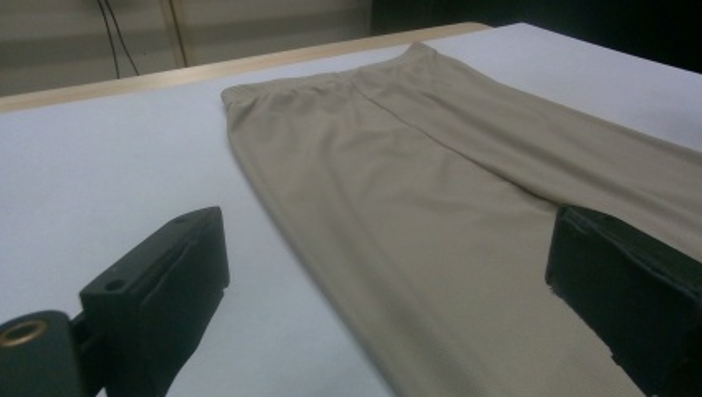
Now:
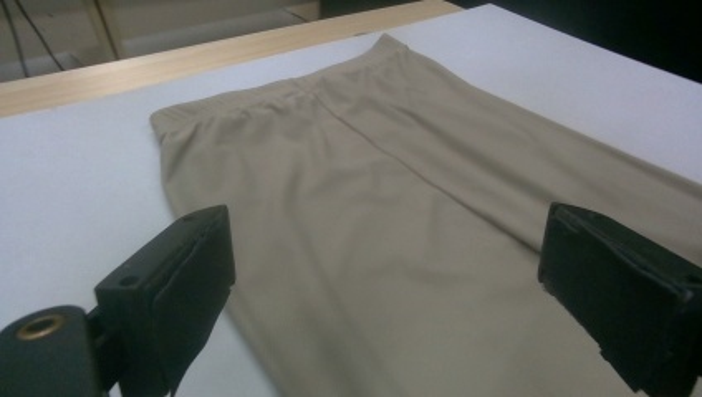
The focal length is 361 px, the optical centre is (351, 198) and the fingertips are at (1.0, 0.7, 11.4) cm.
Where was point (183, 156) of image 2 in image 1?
[244, 117]
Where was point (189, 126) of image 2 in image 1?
[250, 98]
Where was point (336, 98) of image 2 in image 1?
[370, 85]
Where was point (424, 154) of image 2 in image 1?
[441, 126]
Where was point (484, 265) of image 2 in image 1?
[484, 202]
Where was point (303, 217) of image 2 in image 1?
[334, 162]
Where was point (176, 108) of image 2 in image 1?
[241, 86]
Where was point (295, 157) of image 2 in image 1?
[331, 123]
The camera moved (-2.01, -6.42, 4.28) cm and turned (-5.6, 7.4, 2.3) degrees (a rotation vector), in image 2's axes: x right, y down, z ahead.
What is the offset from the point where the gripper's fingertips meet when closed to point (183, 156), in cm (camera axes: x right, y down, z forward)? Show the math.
In image 1: (244, 117)
Lens distortion: small
Without the rotation = (244, 117) rotated by (5.6, -7.4, -2.3) degrees = (183, 80)
Disparity in y = 80 - 156 = -76 px
Pixels from centre = 80 - 198 = -118 px
Depth = (focal length × move down - pixels from centre × move ahead) / disparity = (361 × (-6.42) - (-118) × 4.28) / (-76) = (-2317.62 - (-505.04)) / (-76) = -1812.58 / (-76) = 23.8 cm
Right of the camera = (x - centre x) × depth / focal length = (183 - 351) × 23.8 / 361 = -11.1 cm
Down from the camera = (y - centre y) × depth / focal length = (156 - 198) × 23.8 / 361 = -2.8 cm
From the fingertips = (right, down, depth) - fingertips = (-11.1, -2.8, 23.8) - (1.0, 0.7, 11.4) = (-12.1, -3.5, 12.4) cm
Would the fingertips close on that exact spot? no
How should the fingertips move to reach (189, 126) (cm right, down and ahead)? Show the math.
In image 1: (250, 98)
Lens distortion: small
Without the rotation = (250, 98) rotated by (5.6, -7.4, -2.3) degrees = (188, 58)
Disparity in y = 58 - 126 = -68 px
Pixels from centre = 58 - 198 = -140 px
Depth = (focal length × move down - pixels from centre × move ahead) / disparity = (361 × (-6.42) - (-140) × 4.28) / (-68) = (-2317.62 - (-599.2)) / (-68) = -1718.42 / (-68) = 25.3 cm
Right of the camera = (x - centre x) × depth / focal length = (189 - 351) × 25.3 / 361 = -11.4 cm
Down from the camera = (y - centre y) × depth / focal length = (126 - 198) × 25.3 / 361 = -5.0 cm
From the fingertips = (right, down, depth) - fingertips = (-11.4, -5.0, 25.3) - (1.0, 0.7, 11.4) = (-12.4, -5.7, 13.9) cm
Would the fingertips close on that exact spot? no
